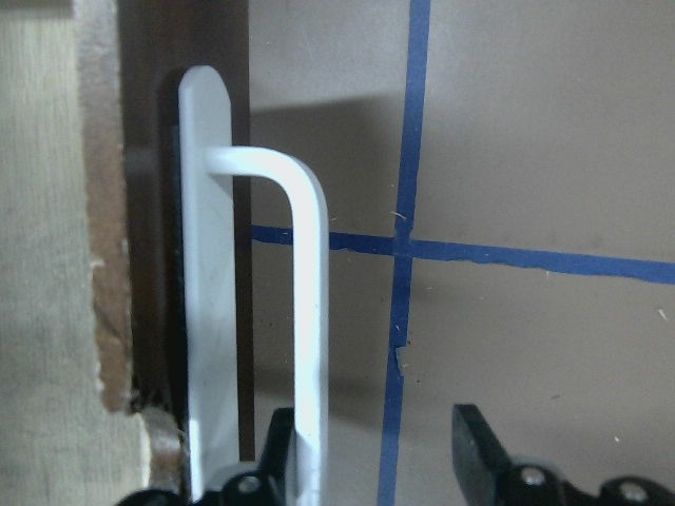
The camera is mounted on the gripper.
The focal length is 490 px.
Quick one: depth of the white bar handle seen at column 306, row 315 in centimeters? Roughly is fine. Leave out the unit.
15
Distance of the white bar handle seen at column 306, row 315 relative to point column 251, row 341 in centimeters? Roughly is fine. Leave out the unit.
4
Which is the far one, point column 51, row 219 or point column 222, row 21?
point column 51, row 219
